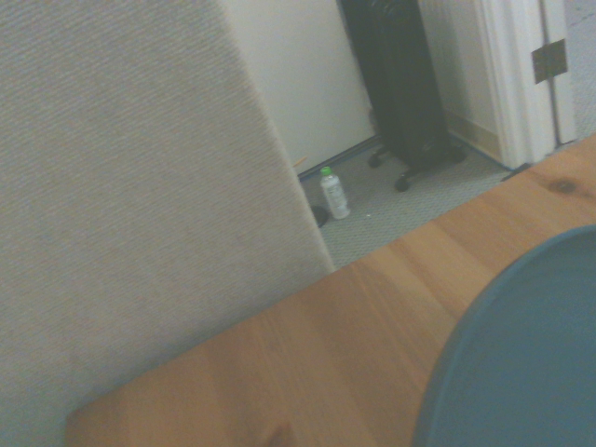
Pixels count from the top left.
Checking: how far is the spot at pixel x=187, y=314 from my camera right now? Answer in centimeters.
Somewhere near 52.4 centimeters.
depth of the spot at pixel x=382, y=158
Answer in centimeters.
Maybe 236.1 centimeters.
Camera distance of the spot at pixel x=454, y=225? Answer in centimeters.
Approximately 51.6 centimeters.
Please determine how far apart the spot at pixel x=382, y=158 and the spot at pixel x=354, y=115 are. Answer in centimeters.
I'd say 22.8 centimeters.
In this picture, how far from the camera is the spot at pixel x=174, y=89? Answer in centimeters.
43.4 centimeters, roughly.
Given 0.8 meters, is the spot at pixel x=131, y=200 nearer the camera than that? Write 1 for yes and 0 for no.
1
